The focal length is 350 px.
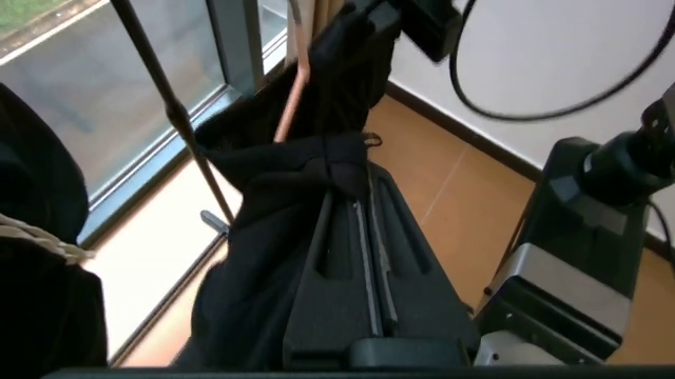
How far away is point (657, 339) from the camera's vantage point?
1304 mm

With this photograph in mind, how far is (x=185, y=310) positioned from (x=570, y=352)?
113.4 centimetres

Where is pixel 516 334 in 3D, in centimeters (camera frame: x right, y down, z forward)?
(23.1, 18.5, 42.6)

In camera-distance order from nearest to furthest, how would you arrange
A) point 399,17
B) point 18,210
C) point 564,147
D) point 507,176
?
point 399,17, point 18,210, point 564,147, point 507,176

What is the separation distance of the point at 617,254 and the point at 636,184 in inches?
3.82

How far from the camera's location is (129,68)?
1.118 m

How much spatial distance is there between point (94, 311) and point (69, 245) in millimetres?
216

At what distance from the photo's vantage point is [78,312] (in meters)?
0.511

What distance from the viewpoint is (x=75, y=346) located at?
1.583ft

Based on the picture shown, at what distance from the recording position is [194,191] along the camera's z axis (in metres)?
1.381

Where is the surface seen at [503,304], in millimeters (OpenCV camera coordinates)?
(224, 154, 446)

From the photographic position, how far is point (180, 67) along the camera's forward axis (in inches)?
50.53

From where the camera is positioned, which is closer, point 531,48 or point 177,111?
point 177,111

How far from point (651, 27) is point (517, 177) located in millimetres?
741

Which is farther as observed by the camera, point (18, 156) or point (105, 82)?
point (105, 82)

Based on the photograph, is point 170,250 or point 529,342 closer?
point 529,342

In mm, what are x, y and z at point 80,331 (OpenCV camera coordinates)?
(-378, 215, 507)

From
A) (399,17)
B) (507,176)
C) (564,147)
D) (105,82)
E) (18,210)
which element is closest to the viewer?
(399,17)

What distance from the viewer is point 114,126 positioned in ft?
3.990

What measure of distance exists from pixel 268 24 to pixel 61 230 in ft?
4.841

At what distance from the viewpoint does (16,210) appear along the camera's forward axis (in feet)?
1.201

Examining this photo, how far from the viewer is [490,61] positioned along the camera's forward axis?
1.234 m

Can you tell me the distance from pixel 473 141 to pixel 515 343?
129.7 cm
